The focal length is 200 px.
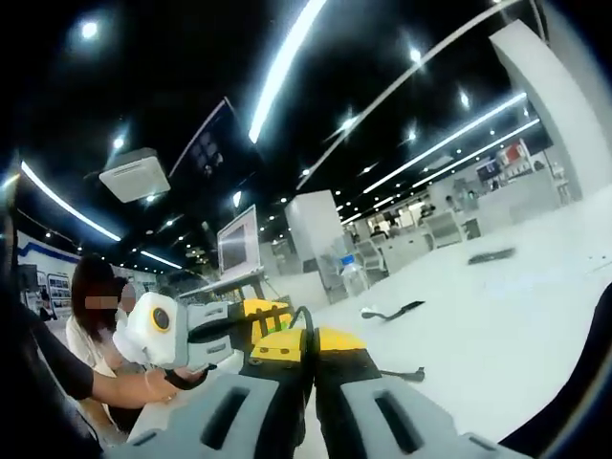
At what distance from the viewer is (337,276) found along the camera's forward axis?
4.290 m

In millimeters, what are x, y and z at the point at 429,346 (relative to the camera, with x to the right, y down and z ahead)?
(150, 156, 207)

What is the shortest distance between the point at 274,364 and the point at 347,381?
29 millimetres

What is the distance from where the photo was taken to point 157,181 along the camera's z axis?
2.055m

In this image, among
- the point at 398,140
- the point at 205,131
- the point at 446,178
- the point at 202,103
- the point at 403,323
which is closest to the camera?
the point at 403,323

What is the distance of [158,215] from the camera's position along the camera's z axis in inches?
132.13

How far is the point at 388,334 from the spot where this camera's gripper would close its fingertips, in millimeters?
234

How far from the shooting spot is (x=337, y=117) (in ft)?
9.360

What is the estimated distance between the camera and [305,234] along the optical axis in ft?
15.796

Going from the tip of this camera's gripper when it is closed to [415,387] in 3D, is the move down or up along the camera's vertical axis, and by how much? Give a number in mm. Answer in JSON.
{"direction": "down", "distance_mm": 108}

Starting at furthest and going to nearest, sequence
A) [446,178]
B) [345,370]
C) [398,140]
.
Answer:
1. [446,178]
2. [398,140]
3. [345,370]

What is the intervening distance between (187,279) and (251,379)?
237.16 inches

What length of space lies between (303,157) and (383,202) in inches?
97.44

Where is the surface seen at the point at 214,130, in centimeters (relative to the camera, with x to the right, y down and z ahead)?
(-41.6, -40.3, 67.4)

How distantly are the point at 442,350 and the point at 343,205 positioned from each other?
5280mm

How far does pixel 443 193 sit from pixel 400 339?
18.049ft

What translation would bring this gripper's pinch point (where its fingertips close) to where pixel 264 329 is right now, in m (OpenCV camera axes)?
(-0.067, 0.050, 0.063)

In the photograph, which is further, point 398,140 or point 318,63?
point 398,140

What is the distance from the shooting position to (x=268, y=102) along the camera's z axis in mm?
1831

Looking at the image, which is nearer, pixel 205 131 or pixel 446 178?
pixel 205 131

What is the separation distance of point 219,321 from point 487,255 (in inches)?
23.96

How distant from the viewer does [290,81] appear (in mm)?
1965

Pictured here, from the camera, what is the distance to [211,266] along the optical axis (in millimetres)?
5061

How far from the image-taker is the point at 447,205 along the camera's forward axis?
451.2cm

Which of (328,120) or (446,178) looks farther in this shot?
(446,178)

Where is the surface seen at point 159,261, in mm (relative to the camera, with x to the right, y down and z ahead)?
(-4684, 935, 4604)

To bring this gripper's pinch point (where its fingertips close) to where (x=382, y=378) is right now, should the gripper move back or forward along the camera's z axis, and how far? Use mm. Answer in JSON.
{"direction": "back", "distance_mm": 75}
